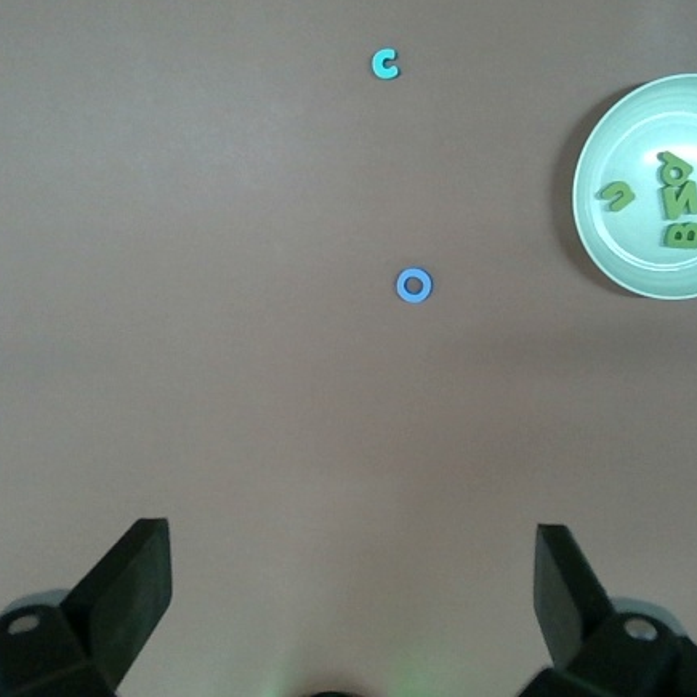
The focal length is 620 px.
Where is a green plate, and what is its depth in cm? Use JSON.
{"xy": [684, 169], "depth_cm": 56.8}
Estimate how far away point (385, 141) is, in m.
0.571
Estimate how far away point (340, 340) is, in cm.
61.2
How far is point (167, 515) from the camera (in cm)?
65.5
